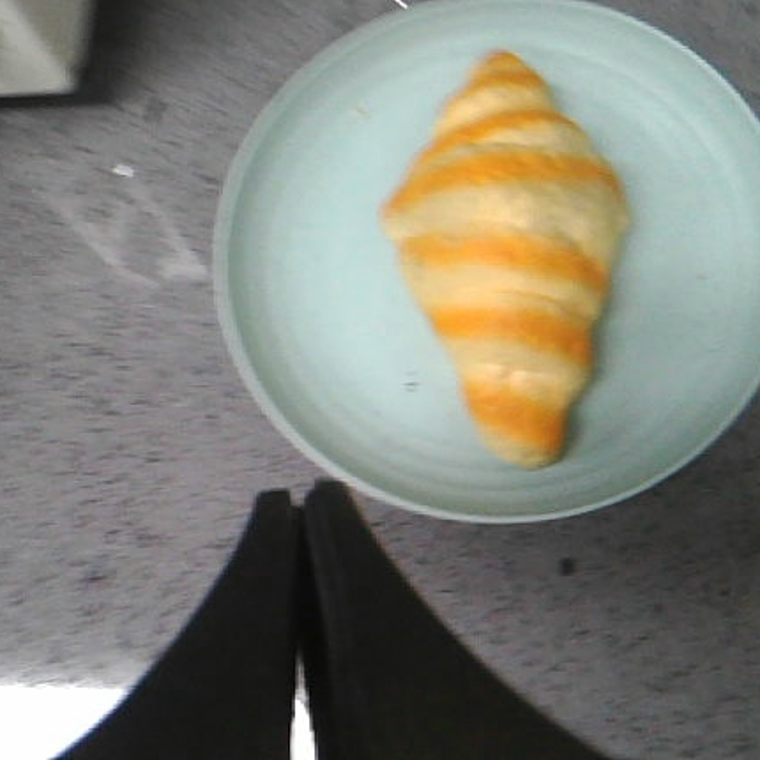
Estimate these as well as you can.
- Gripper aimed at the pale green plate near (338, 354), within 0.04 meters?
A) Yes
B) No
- B
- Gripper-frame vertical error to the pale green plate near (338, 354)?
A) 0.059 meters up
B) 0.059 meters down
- B
